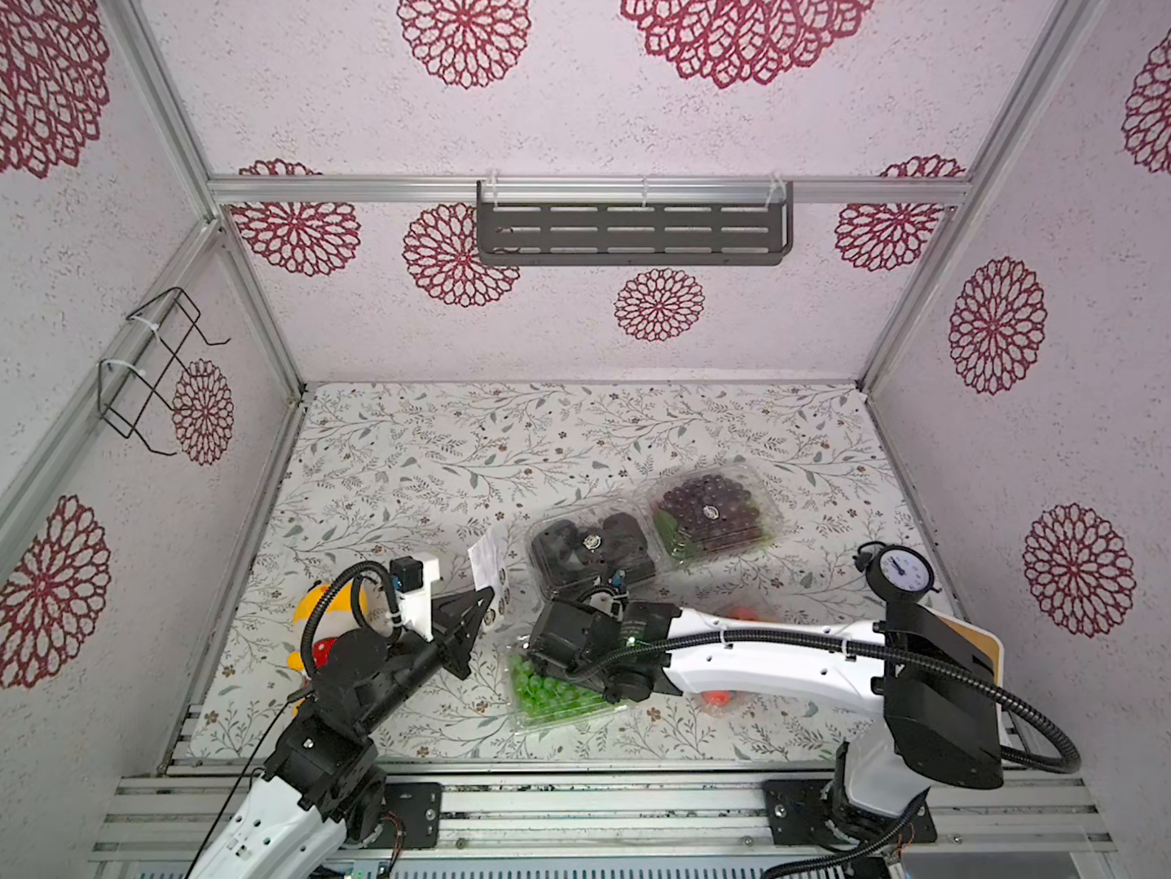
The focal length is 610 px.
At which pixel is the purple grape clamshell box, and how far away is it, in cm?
(703, 517), 94.3 cm
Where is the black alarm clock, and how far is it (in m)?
(897, 575), 0.942 m
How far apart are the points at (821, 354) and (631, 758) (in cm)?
86.2
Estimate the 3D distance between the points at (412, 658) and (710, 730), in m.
0.43
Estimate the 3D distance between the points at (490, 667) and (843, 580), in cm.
57.1
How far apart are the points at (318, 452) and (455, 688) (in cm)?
52.4
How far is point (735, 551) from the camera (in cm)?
96.8
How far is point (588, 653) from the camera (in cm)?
60.3
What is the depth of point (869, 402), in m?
1.28
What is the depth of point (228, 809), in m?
0.56
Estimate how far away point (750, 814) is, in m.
0.77
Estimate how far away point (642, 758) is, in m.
0.80
